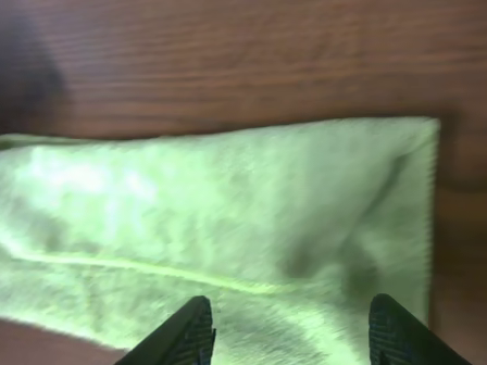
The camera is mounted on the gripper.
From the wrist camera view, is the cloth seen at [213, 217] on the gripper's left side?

yes

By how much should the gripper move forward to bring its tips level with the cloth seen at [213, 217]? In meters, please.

~0.077 m

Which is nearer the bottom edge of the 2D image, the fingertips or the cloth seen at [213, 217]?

the fingertips

